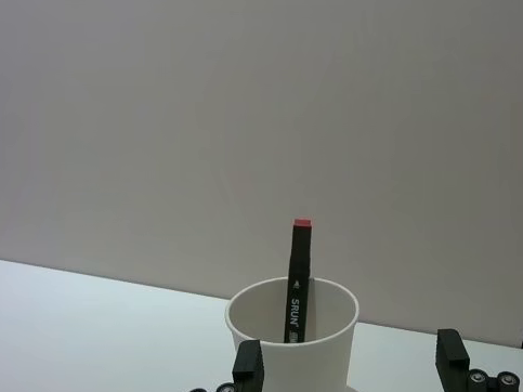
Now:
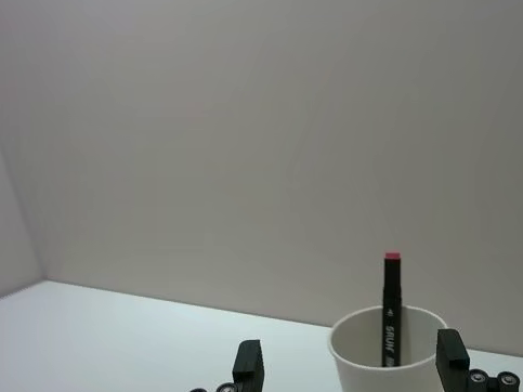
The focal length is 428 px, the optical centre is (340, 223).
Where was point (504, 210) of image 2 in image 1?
[418, 184]
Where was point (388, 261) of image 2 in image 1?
[297, 228]
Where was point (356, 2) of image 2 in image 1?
out of view
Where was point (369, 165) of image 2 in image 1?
[283, 125]
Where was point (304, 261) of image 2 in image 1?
[204, 226]
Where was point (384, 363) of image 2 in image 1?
[288, 338]
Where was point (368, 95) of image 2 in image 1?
[287, 47]
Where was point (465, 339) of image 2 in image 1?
[369, 314]
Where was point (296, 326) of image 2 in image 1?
[190, 297]
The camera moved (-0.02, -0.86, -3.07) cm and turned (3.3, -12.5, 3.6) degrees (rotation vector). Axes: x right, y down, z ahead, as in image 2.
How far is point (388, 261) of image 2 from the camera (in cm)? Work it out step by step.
Same point in image 1: (297, 228)
Lens distortion: small
Without the rotation = (297, 228) rotated by (-3.3, 12.5, -3.6) degrees = (392, 253)
Parallax in y = 253 - 261 = -8 px, too small to triangulate
Depth ≈ 33.9 cm
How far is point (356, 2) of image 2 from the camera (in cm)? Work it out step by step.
Same point in image 1: out of view, so can't triangulate
Depth ≈ 40.9 cm
